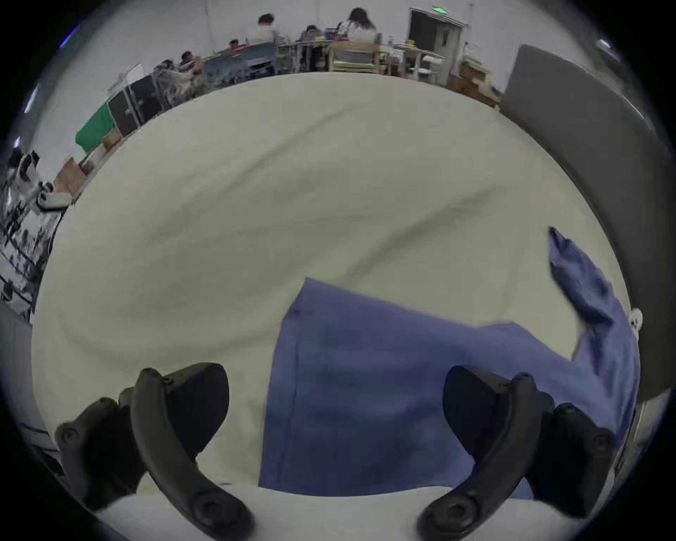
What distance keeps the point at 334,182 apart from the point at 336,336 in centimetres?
13.6

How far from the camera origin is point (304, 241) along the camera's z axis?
5.70 inches

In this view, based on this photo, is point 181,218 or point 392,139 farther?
point 392,139

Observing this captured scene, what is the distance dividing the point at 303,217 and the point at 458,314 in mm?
138

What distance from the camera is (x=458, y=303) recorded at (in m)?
0.12

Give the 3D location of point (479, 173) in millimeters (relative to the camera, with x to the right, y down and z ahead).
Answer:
(191, -133, 205)

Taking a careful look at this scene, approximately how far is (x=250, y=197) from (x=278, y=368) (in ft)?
0.49

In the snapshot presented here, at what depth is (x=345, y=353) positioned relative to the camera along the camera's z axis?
0.11 m

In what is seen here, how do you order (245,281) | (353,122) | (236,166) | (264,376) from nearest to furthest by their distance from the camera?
1. (264,376)
2. (245,281)
3. (236,166)
4. (353,122)

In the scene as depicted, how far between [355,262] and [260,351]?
85 mm

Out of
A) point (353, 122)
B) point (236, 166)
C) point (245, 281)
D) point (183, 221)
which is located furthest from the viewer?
point (353, 122)

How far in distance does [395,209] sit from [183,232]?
19.5cm

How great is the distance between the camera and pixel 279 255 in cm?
13.9

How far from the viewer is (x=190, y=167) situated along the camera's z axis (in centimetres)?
20.4

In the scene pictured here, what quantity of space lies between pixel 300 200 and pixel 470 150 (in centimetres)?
28.9

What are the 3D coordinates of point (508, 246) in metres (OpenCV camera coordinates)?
(0.167, -0.024, 0.150)

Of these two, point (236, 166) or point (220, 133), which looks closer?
point (236, 166)

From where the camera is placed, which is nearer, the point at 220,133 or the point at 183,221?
the point at 183,221

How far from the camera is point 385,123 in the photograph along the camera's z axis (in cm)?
25.4

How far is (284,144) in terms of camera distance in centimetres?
21.3

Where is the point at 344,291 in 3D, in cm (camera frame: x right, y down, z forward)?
(0.4, 1.3, 12.8)

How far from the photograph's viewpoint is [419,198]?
6.70 inches

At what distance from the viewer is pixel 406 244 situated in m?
0.15
